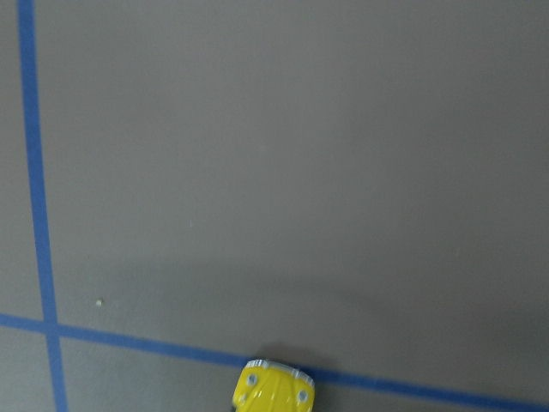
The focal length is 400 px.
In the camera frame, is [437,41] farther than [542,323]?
No

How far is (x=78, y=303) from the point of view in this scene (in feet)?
0.869

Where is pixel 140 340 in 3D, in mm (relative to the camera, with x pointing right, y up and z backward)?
(-90, -88, -266)

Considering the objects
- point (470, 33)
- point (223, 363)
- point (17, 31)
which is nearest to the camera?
point (470, 33)

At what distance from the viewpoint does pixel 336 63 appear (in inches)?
7.90

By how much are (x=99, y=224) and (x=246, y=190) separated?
0.096 m

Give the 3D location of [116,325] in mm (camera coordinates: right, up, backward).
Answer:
(-106, -79, -266)

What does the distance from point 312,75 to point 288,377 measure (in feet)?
0.581

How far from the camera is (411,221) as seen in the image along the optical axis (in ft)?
0.715

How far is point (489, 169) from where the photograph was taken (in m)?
0.204

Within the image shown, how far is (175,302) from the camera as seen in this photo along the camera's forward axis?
0.833ft

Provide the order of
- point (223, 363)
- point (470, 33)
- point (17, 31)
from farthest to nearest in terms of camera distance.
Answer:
point (223, 363) → point (17, 31) → point (470, 33)

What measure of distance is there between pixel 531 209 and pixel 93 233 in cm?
25.1

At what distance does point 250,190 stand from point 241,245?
34mm

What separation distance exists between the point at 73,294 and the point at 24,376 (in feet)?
0.287

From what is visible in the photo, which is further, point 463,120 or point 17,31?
point 17,31

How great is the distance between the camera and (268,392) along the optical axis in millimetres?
243

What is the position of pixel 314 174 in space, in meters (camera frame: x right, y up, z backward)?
(0.022, 0.018, -0.219)

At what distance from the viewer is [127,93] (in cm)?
22.1

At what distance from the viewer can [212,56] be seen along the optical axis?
0.209 metres

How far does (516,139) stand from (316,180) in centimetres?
10.2

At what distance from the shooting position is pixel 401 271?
0.743 ft

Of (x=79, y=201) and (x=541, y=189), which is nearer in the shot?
(x=541, y=189)
